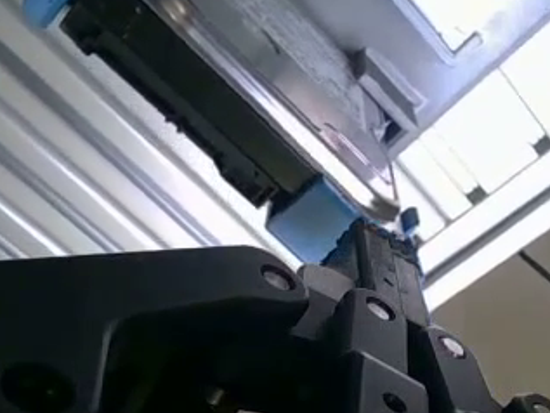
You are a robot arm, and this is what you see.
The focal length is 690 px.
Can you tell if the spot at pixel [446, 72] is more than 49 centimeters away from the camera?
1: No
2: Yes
1
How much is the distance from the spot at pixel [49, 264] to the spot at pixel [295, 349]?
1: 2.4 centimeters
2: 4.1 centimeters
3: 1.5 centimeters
2
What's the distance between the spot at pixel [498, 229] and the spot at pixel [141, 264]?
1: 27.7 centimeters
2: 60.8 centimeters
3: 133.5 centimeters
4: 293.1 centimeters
1
